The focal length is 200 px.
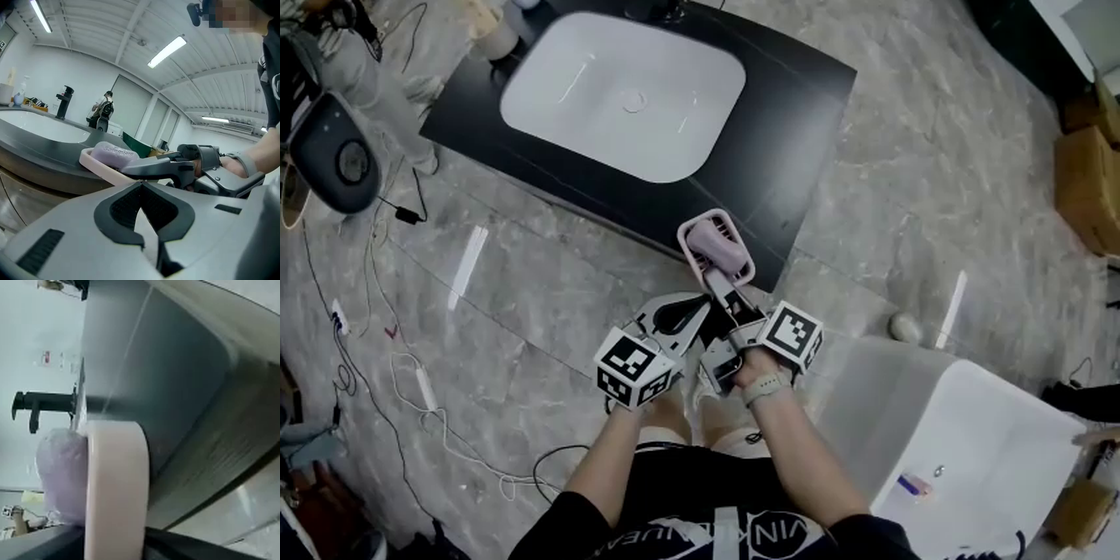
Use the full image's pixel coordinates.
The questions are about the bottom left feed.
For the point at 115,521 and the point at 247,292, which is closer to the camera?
the point at 115,521

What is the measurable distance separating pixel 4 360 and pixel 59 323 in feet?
3.60

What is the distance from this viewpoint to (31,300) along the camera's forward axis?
7.251 feet

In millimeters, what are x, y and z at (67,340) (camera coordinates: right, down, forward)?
(-1053, -1202, 2751)

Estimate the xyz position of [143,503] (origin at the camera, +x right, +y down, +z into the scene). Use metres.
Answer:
(0.002, 0.035, 0.082)

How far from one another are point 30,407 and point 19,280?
8.481ft

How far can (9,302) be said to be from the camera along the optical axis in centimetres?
212.2

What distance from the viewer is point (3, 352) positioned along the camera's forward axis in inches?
101.46

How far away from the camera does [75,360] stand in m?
2.78

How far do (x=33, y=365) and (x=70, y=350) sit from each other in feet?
2.20

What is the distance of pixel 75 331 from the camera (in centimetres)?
268.2

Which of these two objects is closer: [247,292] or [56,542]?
[56,542]

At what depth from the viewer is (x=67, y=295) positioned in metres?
2.30

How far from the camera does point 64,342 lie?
108.21 inches

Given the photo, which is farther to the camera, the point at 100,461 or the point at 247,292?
the point at 247,292

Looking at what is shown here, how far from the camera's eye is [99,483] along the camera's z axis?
7.8 centimetres

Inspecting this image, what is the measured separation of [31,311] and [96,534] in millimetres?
3070
